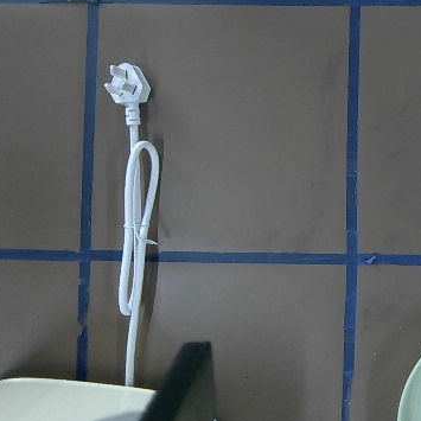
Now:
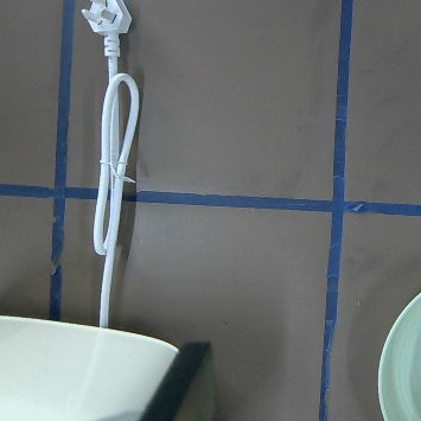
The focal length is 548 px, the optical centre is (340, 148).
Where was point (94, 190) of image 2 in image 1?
[118, 252]
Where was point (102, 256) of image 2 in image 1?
[127, 316]
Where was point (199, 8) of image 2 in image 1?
[214, 76]
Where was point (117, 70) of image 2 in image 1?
[139, 138]
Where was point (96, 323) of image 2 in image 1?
[122, 382]
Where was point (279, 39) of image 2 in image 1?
[290, 102]
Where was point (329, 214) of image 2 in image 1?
[343, 266]
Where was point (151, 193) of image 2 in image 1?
[172, 253]
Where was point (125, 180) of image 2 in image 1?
[147, 243]
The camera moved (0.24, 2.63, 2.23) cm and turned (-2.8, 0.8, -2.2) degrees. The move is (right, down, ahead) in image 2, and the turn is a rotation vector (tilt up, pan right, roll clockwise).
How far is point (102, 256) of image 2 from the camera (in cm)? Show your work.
Same point in image 1: (127, 316)
Lens distortion: small
Without the rotation = (127, 316) rotated by (2.8, -0.8, 2.2) degrees = (115, 280)
Shift in y = 280 - 256 = 24 px
Pixels from centre = 280 - 148 = 132 px
Depth = (focal length * move down - pixels from centre * move ahead) / shift = (548 * 2.63 - 132 * 2.23) / 24 = (1441.24 - 294.36) / 24 = 1146.88 / 24 = 47.8 cm
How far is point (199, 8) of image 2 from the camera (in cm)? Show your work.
Same point in image 1: (214, 76)
Lens distortion: small
Without the rotation = (214, 76) rotated by (2.8, -0.8, 2.2) degrees = (208, 43)
Shift in y = 43 - 8 = 35 px
Pixels from centre = 43 - 148 = -105 px
Depth = (focal length * move down - pixels from centre * move ahead) / shift = (548 * 2.63 - (-105) * 2.23) / 35 = (1441.24 - (-234.15)) / 35 = 1675.39 / 35 = 47.9 cm
